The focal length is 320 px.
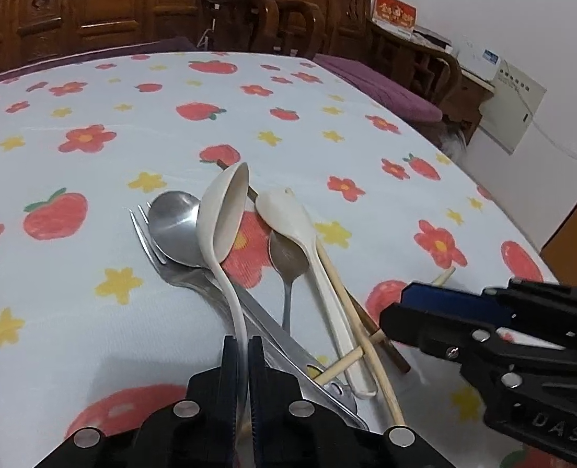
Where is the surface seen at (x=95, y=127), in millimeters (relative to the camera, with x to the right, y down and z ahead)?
(-185, -111, 263)

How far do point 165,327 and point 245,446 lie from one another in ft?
0.233

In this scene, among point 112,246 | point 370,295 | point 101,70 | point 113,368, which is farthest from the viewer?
point 101,70

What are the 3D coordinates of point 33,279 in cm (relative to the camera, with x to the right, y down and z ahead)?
(-14.5, 2.3, 14.0)

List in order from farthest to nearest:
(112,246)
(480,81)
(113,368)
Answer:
1. (480,81)
2. (112,246)
3. (113,368)

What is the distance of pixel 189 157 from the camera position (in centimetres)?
25.5

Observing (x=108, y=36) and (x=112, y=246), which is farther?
(x=108, y=36)

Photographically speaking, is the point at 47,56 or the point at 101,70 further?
the point at 47,56

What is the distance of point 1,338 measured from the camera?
109mm

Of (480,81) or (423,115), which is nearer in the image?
(423,115)

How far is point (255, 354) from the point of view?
106 mm

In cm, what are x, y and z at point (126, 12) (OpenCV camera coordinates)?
(-51.7, -80.0, 81.8)

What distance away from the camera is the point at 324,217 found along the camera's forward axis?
242 mm

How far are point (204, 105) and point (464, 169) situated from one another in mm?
1710

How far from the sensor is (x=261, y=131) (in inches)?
12.50

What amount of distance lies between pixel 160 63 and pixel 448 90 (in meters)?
1.061

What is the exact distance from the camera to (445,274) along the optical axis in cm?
23.6

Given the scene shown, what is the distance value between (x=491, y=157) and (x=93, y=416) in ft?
6.197

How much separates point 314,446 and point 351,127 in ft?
1.263

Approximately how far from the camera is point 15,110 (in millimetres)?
267

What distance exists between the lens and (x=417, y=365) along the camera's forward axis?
0.170m

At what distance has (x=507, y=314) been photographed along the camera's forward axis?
12.6cm

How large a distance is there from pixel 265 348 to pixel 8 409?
135 millimetres
